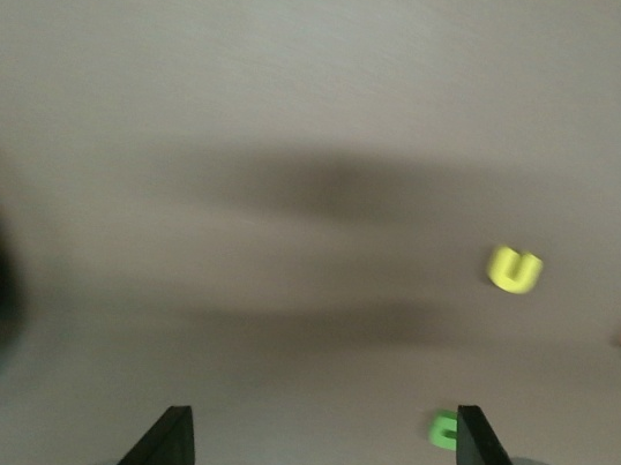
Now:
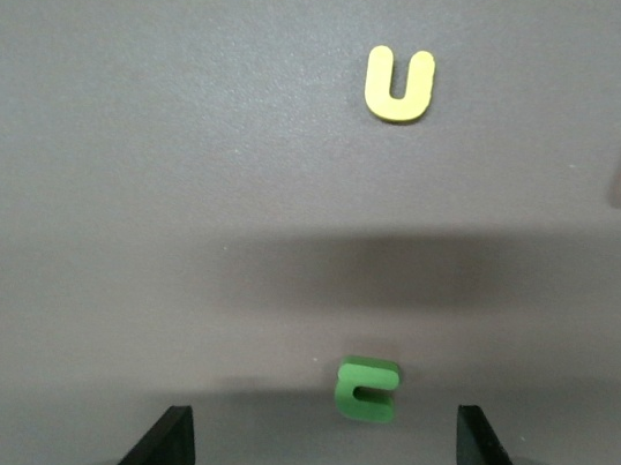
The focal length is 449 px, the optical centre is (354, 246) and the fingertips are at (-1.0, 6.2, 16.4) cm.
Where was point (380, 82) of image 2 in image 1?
[501, 267]
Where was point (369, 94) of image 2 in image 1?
[495, 274]
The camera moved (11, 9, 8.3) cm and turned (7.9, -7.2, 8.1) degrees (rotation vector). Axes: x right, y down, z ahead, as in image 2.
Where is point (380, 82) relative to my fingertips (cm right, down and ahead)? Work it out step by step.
Match in image 1: (501, 267)
Lens distortion: small
Without the rotation = (501, 267) rotated by (-7.9, 7.2, -8.1) degrees = (575, 306)
Disparity in y = 306 − 82 = 224 px
Pixels from centre = 306 − 246 = 60 px
Depth = (focal length × move down − pixels from centre × move ahead) ÷ disparity = (449 × 9 − 60 × 8.3) ÷ 224 = (4041 − 498) ÷ 224 = 3543 ÷ 224 = 15.8 cm
Right of the camera = (x − centre x) × depth ÷ focal length = (380 − 354) × 15.8 ÷ 449 = 0.9 cm
Down from the camera = (y − centre y) × depth ÷ focal length = (82 − 246) × 15.8 ÷ 449 = -5.8 cm
From the fingertips = (right, down, depth) − fingertips = (0.9, -5.8, 15.8) − (-1.0, 6.2, 16.4) = (1.9, -12.0, -0.6) cm
Between the fingers? no
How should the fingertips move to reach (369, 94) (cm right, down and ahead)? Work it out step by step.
Match in image 1: (495, 274)
Lens distortion: small
Without the rotation = (495, 274) rotated by (-7.9, 7.2, -8.1) degrees = (570, 314)
Disparity in y = 314 − 94 = 220 px
Pixels from centre = 314 − 246 = 68 px
Depth = (focal length × move down − pixels from centre × move ahead) ÷ disparity = (449 × 9 − 68 × 8.3) ÷ 220 = (4041 − 564.4) ÷ 220 = 3476.6 ÷ 220 = 15.8 cm
Right of the camera = (x − centre x) × depth ÷ focal length = (369 − 354) × 15.8 ÷ 449 = 0.5 cm
Down from the camera = (y − centre y) × depth ÷ focal length = (94 − 246) × 15.8 ÷ 449 = -5.3 cm
From the fingertips = (right, down, depth) − fingertips = (0.5, -5.3, 15.8) − (-1.0, 6.2, 16.4) = (1.5, -11.5, -0.6) cm
Between the fingers? no
